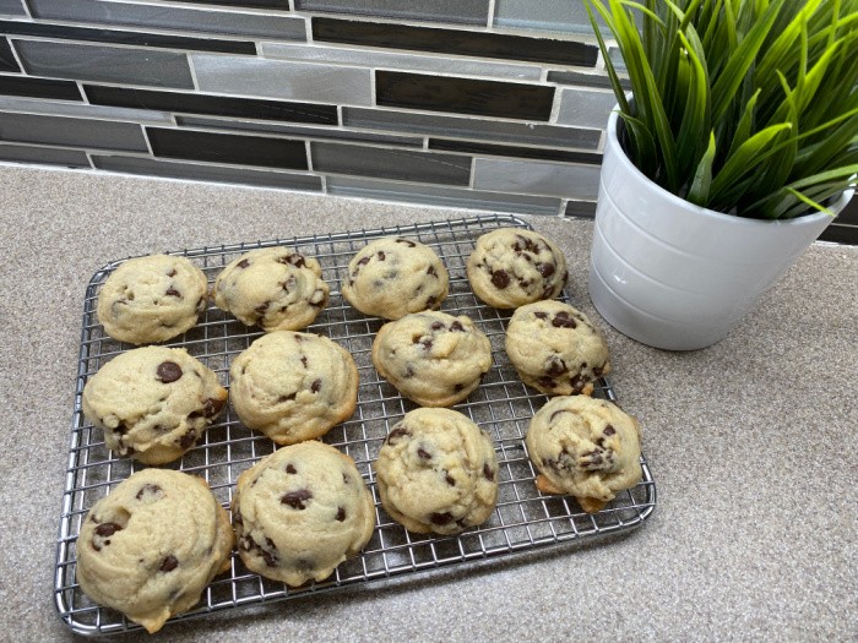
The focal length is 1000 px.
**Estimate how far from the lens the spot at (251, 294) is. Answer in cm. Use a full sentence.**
The spot at (251, 294) appears at a camera distance of 58.9 cm.

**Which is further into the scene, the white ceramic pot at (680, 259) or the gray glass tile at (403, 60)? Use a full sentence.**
In terms of distance to the camera, between the white ceramic pot at (680, 259) and the gray glass tile at (403, 60) the larger belongs to the gray glass tile.

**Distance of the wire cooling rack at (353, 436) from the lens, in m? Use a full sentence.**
The wire cooling rack at (353, 436) lies at roughly 0.571 m from the camera.

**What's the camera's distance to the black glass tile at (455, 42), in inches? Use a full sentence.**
From the viewpoint of this photo, the black glass tile at (455, 42) is 24.2 in away.

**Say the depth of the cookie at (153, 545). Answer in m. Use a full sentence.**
The z-distance from the camera to the cookie at (153, 545) is 0.489 m.

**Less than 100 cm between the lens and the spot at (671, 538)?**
yes

